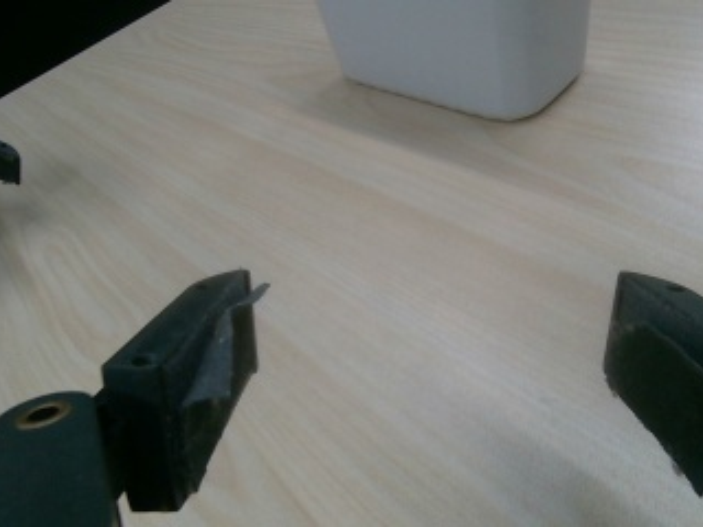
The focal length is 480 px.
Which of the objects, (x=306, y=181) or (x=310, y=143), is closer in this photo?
(x=306, y=181)

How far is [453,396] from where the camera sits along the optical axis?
0.503ft

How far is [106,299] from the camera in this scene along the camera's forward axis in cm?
23.7

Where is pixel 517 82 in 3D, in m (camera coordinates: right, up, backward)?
(0.075, 0.082, -0.209)

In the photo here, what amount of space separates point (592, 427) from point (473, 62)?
16.0 cm

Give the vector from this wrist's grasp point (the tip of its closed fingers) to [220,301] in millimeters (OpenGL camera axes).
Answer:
(-40, 0, 26)

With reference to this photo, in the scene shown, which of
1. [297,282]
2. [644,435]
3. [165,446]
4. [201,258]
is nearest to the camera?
[165,446]

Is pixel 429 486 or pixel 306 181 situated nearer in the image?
pixel 429 486

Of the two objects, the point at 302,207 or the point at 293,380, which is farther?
the point at 302,207

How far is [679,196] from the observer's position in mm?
174

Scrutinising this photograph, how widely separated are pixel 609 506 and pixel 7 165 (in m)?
0.34

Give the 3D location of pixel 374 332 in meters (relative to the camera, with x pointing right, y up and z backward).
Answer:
(0.009, -0.026, -0.178)

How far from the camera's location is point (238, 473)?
6.28 inches

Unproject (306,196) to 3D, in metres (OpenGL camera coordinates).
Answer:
(-0.022, 0.034, -0.242)

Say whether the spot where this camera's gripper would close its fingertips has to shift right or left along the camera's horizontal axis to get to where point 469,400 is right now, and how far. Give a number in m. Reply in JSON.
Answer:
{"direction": "right", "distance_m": 0.021}

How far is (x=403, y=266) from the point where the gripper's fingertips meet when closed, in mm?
83

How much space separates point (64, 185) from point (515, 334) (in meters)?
0.30

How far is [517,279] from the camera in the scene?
0.17 meters

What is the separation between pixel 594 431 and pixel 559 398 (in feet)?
0.04

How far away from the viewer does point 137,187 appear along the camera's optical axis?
0.973ft

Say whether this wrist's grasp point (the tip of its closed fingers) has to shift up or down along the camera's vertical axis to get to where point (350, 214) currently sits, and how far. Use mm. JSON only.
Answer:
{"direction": "up", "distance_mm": 30}

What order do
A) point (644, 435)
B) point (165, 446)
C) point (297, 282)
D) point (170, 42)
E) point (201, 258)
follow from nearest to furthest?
point (165, 446), point (644, 435), point (297, 282), point (201, 258), point (170, 42)

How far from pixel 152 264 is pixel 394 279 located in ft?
0.42

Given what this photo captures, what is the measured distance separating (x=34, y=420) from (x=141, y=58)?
446 millimetres

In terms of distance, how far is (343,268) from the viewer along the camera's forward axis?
0.20 m

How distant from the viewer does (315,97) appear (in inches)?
11.97

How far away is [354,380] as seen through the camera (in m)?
0.17
